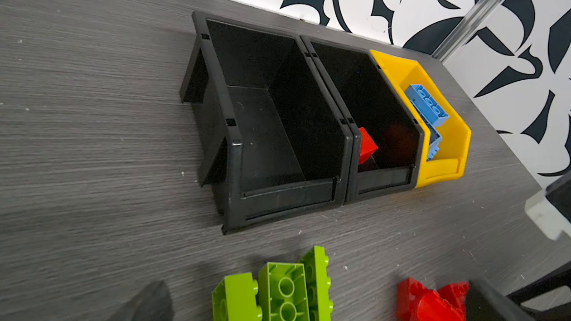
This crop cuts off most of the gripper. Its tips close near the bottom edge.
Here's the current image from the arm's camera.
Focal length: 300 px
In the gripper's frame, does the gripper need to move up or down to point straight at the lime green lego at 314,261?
down
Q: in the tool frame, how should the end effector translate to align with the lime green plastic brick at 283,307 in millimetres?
20 millimeters to the left and 120 millimeters down
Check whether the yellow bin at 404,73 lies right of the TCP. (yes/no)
yes
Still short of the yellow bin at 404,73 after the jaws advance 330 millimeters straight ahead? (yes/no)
yes
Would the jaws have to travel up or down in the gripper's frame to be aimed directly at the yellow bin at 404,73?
down
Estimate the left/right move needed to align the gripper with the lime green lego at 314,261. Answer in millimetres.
2 millimeters to the right
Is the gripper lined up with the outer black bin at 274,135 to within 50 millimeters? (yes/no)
no
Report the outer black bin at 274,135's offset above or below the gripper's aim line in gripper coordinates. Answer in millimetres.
76 millimeters down
